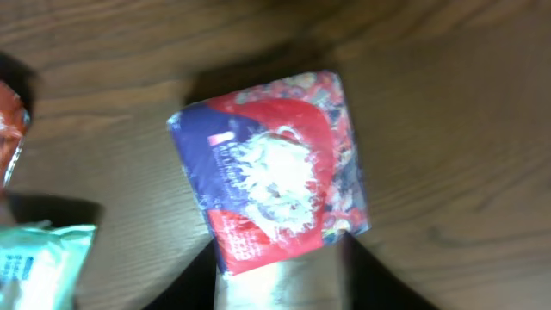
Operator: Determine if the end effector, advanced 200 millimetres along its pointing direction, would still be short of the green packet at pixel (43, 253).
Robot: no
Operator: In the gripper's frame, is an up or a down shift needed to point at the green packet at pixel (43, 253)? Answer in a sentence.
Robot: For pointing at the green packet at pixel (43, 253), the required vertical shift in the gripper frame is down.
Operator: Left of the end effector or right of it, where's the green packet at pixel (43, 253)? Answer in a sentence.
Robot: To grasp the green packet at pixel (43, 253), the jaws have to slide left.
